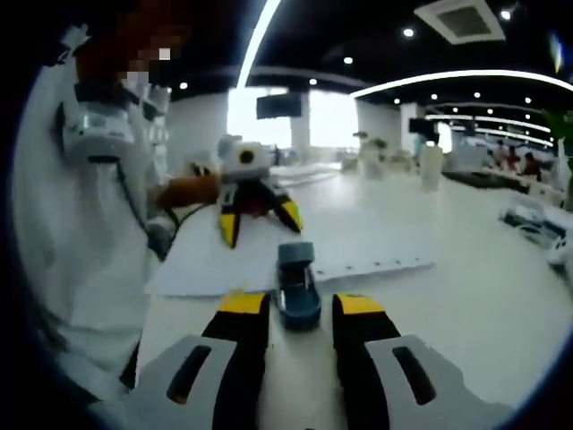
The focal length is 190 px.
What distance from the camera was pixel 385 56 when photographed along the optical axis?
8.681 ft

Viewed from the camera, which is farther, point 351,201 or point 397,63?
point 397,63

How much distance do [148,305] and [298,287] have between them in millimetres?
140

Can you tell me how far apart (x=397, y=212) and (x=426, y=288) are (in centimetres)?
20.1

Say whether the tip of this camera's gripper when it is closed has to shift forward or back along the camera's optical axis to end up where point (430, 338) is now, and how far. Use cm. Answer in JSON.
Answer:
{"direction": "back", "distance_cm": 4.8}

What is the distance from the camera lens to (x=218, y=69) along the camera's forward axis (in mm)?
2989

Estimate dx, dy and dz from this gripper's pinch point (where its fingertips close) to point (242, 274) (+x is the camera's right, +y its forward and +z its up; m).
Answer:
(-0.064, 0.043, -0.008)

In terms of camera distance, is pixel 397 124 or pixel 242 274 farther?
pixel 397 124

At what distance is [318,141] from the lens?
4.75 metres

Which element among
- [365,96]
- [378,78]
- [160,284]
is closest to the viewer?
[160,284]

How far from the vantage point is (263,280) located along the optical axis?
162 millimetres

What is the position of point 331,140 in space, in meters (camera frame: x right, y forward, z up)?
(0.926, 4.842, 1.844)

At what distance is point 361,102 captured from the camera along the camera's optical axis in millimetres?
4814

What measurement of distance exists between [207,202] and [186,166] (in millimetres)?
4282

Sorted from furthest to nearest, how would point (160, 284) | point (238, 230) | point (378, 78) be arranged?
point (378, 78) > point (238, 230) > point (160, 284)

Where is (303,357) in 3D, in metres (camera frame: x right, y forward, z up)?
(0.004, 0.087, -0.088)

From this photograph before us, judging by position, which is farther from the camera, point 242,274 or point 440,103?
point 440,103

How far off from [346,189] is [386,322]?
17.67 inches

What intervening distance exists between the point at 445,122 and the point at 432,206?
5.98 metres

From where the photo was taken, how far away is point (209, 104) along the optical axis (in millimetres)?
3715

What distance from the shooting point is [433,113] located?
4.11m

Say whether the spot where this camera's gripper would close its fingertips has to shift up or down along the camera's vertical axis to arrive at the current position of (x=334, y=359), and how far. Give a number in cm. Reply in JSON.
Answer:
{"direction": "down", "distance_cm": 3.2}

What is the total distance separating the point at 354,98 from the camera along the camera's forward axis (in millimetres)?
4727

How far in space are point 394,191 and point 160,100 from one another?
12.959 ft

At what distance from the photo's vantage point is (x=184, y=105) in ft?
11.41

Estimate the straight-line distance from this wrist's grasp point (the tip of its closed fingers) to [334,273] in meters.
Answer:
0.04

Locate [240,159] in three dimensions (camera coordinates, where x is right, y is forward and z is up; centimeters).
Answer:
(-8.9, 28.3, 7.8)
